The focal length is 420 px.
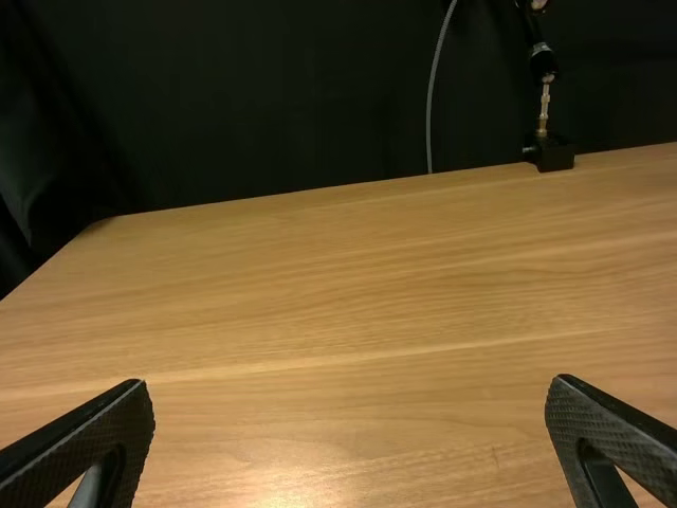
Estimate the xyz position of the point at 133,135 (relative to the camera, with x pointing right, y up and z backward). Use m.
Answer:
(-0.330, 0.184, -0.652)

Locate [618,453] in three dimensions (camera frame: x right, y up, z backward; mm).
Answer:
(42, -31, -62)

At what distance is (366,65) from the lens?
0.612 meters

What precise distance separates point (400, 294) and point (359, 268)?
6.2cm

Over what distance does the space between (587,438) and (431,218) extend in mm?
428

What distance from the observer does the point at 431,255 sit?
0.419 metres

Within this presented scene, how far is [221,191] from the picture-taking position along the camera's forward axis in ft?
2.298

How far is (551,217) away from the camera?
451mm

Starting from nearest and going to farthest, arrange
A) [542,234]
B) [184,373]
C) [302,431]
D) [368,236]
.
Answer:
[302,431] < [184,373] < [542,234] < [368,236]

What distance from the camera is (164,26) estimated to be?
57.9 cm

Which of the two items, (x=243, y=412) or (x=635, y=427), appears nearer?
(x=635, y=427)

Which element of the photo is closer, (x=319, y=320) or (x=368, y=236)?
(x=319, y=320)

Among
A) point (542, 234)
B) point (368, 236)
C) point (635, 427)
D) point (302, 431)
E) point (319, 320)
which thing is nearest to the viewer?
point (635, 427)

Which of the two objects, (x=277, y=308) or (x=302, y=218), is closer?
(x=277, y=308)

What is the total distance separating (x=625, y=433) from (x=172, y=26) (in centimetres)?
68.3

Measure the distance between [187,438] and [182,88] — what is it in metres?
0.528

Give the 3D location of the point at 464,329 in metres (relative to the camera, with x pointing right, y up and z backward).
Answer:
(0.095, -0.060, -0.320)

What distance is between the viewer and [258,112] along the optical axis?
640 millimetres

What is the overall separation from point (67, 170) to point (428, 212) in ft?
1.679

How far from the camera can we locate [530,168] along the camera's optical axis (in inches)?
22.51

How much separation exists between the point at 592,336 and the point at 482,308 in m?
0.080

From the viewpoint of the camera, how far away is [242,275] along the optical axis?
435mm

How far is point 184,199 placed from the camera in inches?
27.82
